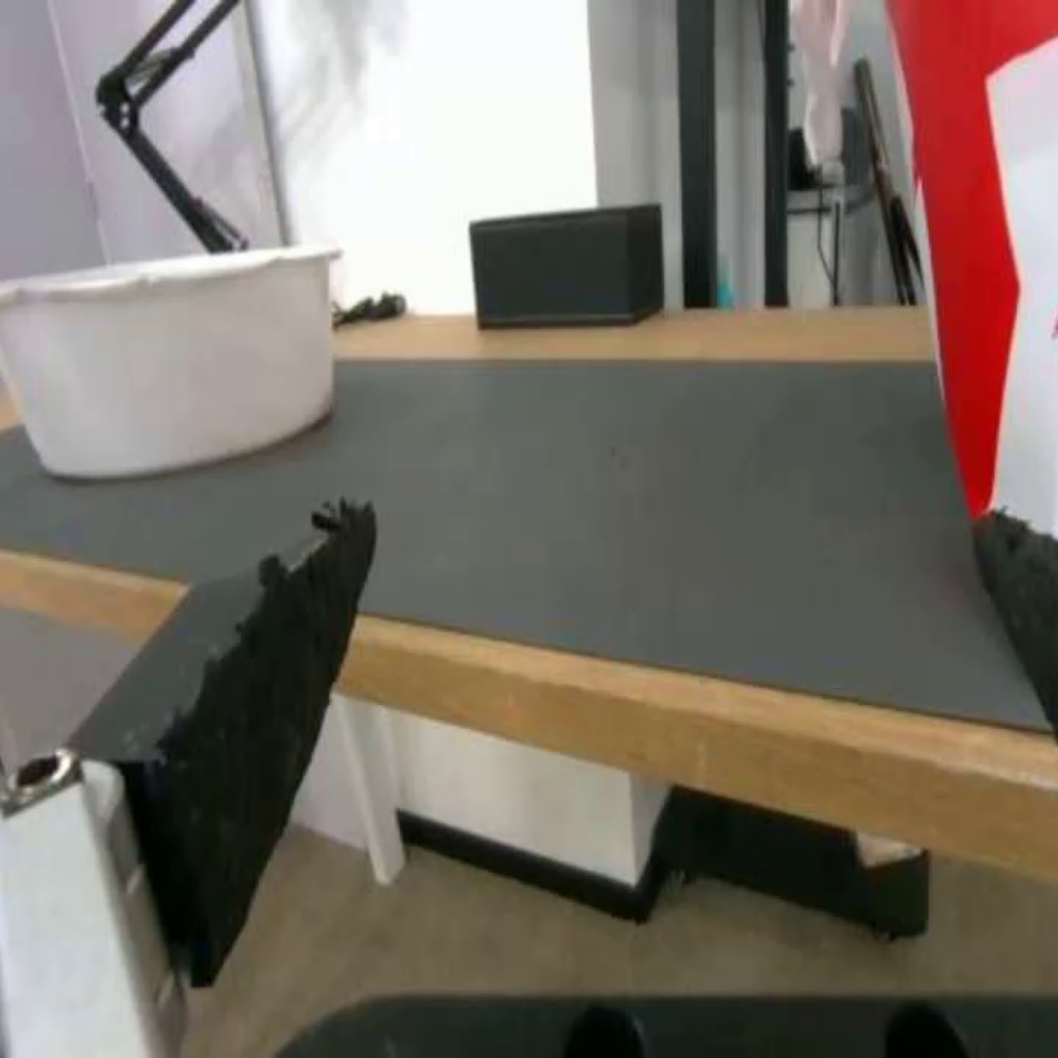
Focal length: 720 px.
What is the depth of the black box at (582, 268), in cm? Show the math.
Real size ~ 22.4 cm
Edges: (475, 278), (662, 262)
Size in pixels = sqrt((662 - 475)**2 + (278 - 262)**2) = 188 px
Distance = focal length * real size / size in pixels = 720 * 22.4 / 188 = 85.8 cm
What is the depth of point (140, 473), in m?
0.465
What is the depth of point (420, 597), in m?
0.317
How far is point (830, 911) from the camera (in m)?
1.174
